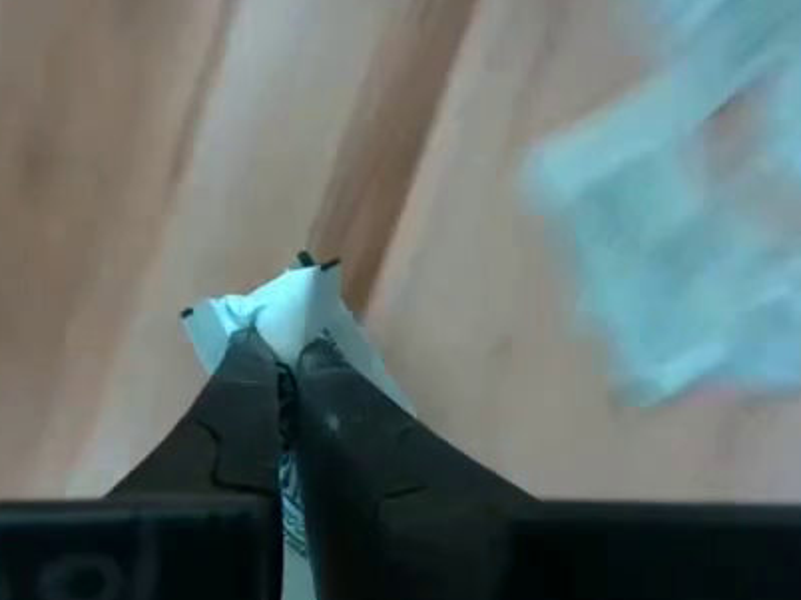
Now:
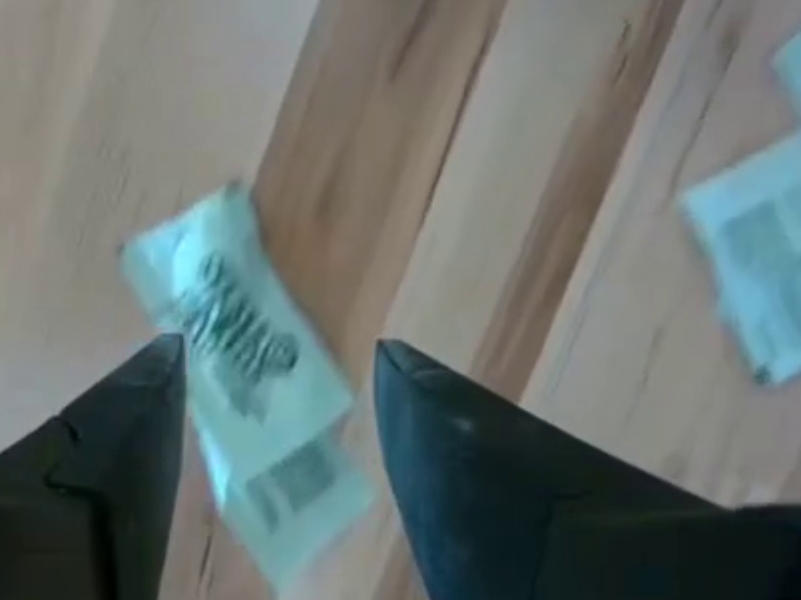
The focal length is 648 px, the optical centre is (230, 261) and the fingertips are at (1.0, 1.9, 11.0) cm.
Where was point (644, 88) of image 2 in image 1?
[471, 3]
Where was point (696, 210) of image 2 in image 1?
[551, 169]
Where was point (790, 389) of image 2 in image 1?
[678, 406]
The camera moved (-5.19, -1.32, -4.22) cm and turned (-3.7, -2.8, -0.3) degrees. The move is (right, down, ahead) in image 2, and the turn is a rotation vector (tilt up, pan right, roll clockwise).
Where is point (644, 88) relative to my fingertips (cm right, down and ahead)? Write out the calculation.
Match in image 1: (471, 3)
Lens distortion: small
Without the rotation = (471, 3) rotated by (3.7, 2.8, 0.3) degrees = (517, -51)
Parallax in y = -51 - 88 = -139 px
Pixels from centre = -51 - 261 = -312 px
Depth = (focal length * move down - pixels from centre * move ahead) / parallax = (648 * (-1.32) - (-312) * (-4.22)) / (-139) = (-855.36 - 1316.64) / (-139) = -2172 / (-139) = 15.6 cm
Right of the camera ~ 10.1 cm
Down from the camera ~ -4.2 cm
Offset = (right, down, depth) - fingertips = (10.1, -4.2, 15.6) - (1.0, 1.9, 11.0) = (9.1, -6.1, 4.6) cm
Would closing now pinch that exact spot? no
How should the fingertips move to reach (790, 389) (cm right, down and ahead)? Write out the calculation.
Match in image 1: (678, 406)
Lens distortion: small
Without the rotation = (678, 406) rotated by (3.7, 2.8, 0.3) degrees = (720, 369)
Parallax in x = 720 - 790 = -70 px
Pixels from centre = 720 - 230 = 490 px
Depth = (focal length * move right - pixels from centre * move ahead) / parallax = (648 * (-5.19) - 490 * (-4.22)) / (-70) = (-3363.12 - (-2067.8)) / (-70) = -1295.32 / (-70) = 18.5 cm
Right of the camera ~ 16.2 cm
Down from the camera ~ 3.7 cm
Offset = (right, down, depth) - fingertips = (16.2, 3.7, 18.5) - (1.0, 1.9, 11.0) = (15.2, 1.8, 7.5) cm
Would closing now pinch that exact spot? no
